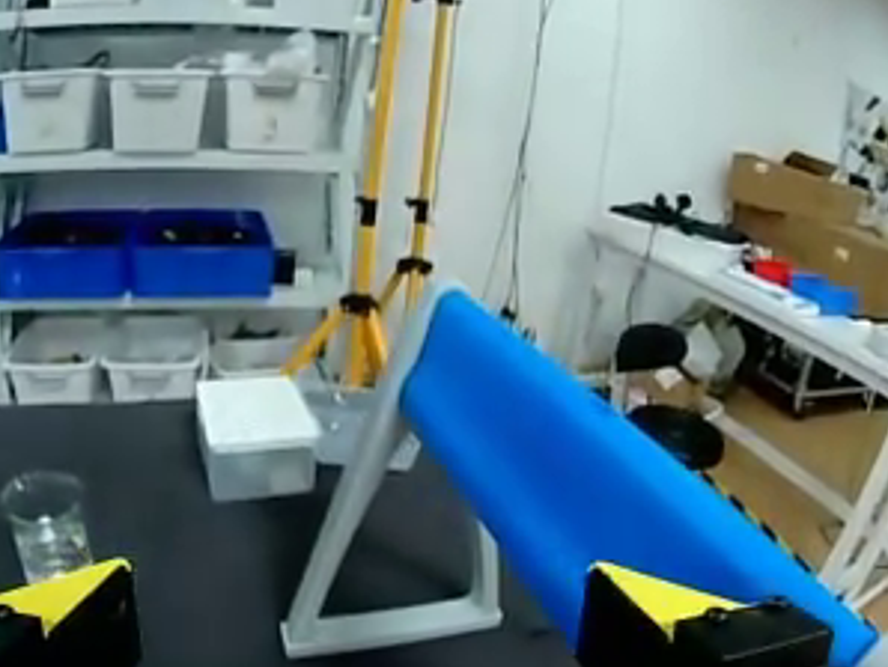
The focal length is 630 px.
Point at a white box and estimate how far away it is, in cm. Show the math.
Pixel: (254, 421)
Edge pixels: (200, 444), (316, 433)
Size in pixels = √((316 - 200)² + (444 - 433)²) = 117 px
Real size ≈ 10.6 cm
Depth = focal length · real size / size in pixels = 630 · 10.6 / 117 = 57.1 cm
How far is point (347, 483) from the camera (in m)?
0.37
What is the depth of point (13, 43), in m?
1.63
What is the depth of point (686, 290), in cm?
291.5
